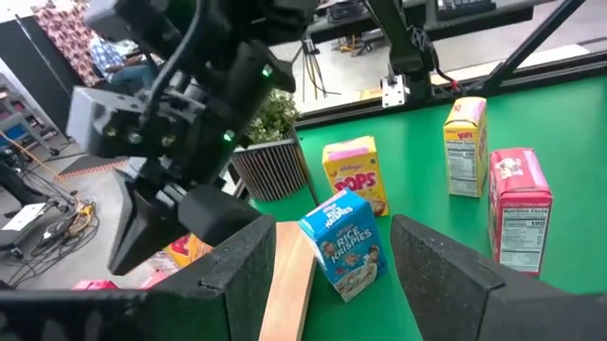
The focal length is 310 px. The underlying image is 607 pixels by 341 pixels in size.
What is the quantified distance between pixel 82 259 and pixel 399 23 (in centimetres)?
256.7

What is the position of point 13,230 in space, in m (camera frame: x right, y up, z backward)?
(-2.394, -0.471, -2.490)

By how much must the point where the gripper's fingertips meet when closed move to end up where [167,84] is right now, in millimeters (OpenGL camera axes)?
(-95, 73, -78)

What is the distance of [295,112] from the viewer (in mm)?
542

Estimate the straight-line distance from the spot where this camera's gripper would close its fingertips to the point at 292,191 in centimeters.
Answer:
46.9

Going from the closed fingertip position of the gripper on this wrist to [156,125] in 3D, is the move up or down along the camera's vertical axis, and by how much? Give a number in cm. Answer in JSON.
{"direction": "up", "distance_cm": 4.9}

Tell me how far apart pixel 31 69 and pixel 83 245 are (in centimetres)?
348.7

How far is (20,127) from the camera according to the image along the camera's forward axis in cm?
388.5

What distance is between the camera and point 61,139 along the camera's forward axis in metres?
4.543

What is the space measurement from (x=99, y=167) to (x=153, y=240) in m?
3.961

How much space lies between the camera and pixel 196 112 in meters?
0.218

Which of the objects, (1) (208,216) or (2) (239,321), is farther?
(1) (208,216)

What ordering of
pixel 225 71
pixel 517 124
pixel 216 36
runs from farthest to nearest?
pixel 517 124 → pixel 225 71 → pixel 216 36

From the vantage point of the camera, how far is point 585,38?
7.453ft

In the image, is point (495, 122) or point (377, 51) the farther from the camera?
point (377, 51)

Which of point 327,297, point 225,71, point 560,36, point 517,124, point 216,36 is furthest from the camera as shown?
point 560,36

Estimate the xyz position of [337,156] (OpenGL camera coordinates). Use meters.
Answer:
(0.042, 0.022, -0.412)

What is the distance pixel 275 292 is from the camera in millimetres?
365

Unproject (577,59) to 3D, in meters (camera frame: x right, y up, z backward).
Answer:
(0.549, 0.231, -0.616)

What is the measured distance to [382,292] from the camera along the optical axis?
0.370 metres

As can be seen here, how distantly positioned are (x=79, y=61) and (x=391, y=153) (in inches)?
229.97

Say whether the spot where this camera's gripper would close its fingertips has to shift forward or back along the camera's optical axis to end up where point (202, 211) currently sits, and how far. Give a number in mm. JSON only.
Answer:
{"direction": "forward", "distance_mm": 73}

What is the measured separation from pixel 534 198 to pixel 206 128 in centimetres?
28.6

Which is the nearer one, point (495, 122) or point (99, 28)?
point (99, 28)

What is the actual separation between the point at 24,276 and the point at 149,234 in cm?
285.5

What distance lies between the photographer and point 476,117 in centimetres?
38.5

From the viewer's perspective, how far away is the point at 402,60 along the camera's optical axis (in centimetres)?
60.8
